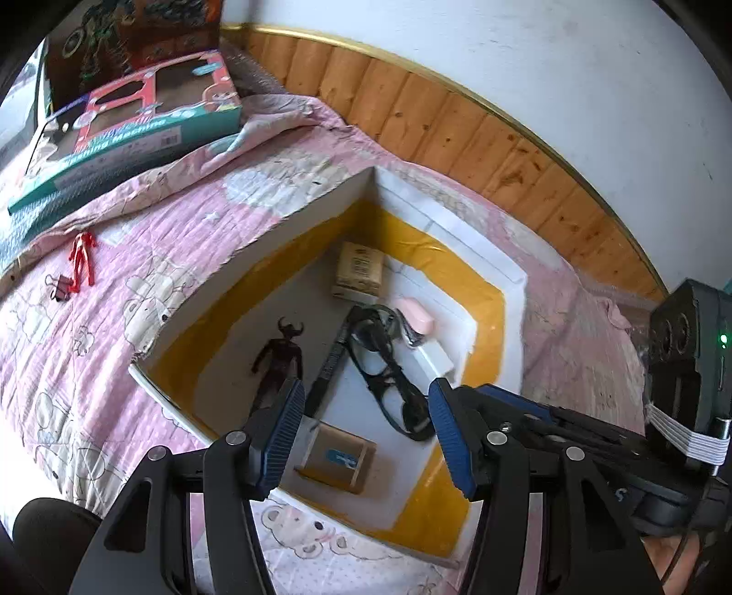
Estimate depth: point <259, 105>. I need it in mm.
493 mm
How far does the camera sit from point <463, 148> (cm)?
53.5 cm
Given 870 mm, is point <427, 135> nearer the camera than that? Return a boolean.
true
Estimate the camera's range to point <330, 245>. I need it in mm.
349 mm
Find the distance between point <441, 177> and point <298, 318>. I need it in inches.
20.1 in
